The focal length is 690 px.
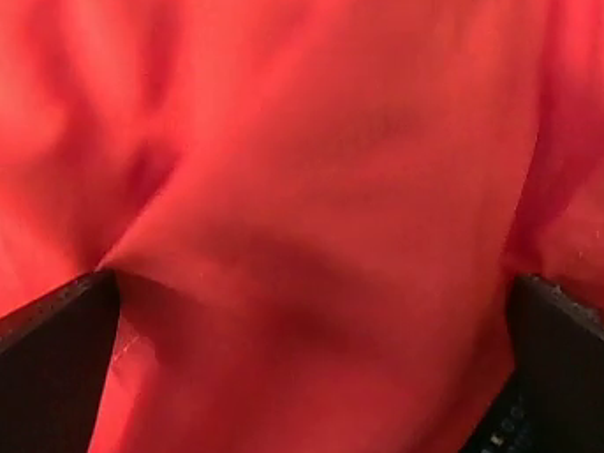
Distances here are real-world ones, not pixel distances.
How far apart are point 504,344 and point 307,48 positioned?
70mm

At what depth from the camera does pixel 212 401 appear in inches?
5.30

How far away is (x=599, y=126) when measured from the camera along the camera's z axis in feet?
0.424

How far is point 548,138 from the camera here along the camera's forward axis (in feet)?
0.429

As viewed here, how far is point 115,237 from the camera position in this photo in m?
0.134

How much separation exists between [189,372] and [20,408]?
0.041 metres

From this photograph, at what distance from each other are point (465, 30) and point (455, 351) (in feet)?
0.198

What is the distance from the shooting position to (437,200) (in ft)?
0.413

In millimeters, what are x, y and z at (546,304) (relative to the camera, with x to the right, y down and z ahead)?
(42, 13, 118)

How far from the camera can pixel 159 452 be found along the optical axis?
0.135 metres

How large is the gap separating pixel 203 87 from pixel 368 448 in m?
0.075

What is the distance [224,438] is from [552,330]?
65 mm

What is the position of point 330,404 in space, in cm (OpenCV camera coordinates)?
(0.5, 3.4, 13.3)

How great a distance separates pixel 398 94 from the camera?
122 mm

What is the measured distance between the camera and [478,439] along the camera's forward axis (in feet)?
0.442

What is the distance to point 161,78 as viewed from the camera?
0.420ft

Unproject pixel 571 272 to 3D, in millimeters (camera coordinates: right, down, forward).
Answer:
(52, 9, 132)
